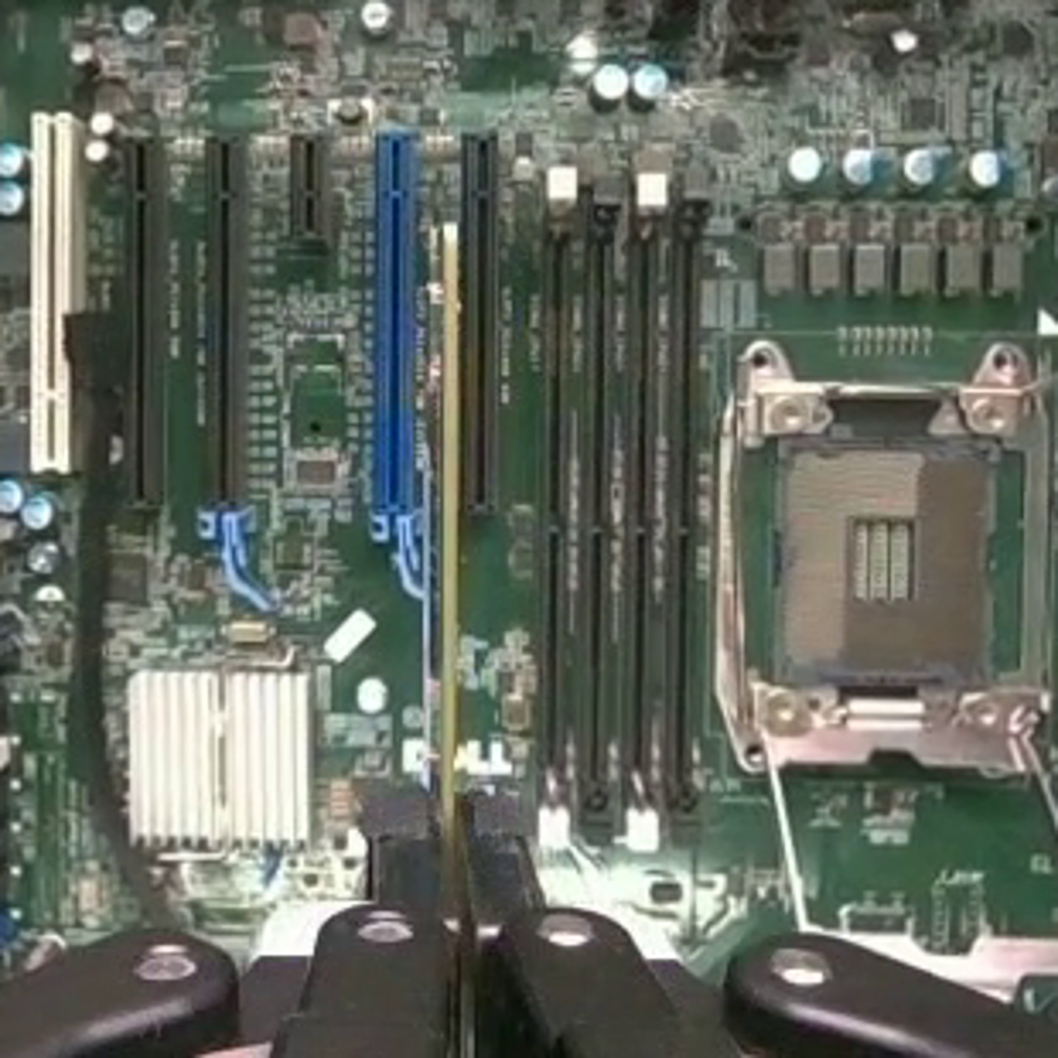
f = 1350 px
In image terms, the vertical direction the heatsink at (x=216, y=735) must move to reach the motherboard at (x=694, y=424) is up.
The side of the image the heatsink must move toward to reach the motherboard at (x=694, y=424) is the right.
